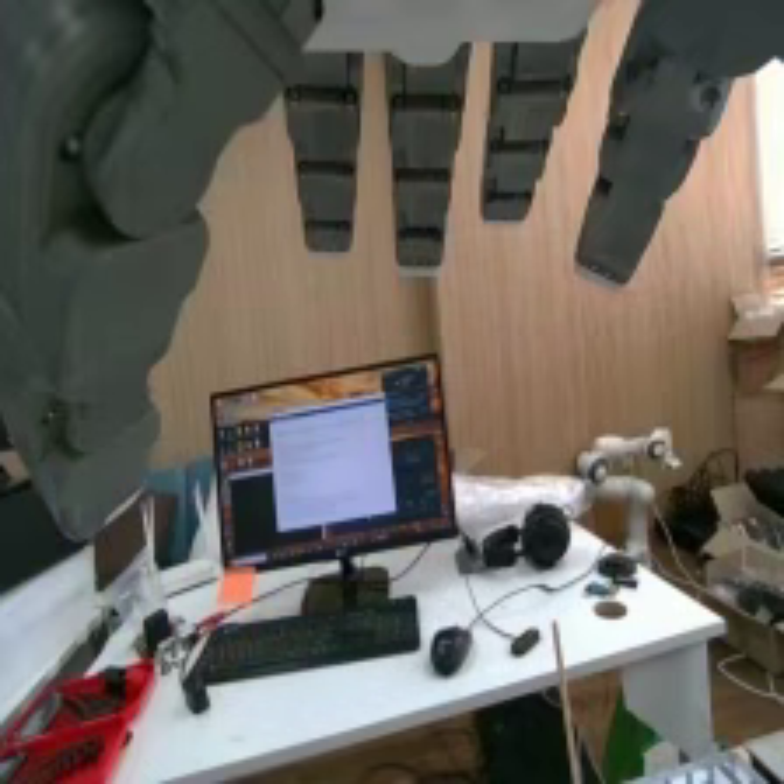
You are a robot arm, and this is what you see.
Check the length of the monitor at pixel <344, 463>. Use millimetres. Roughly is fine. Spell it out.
Five hundred seventeen millimetres

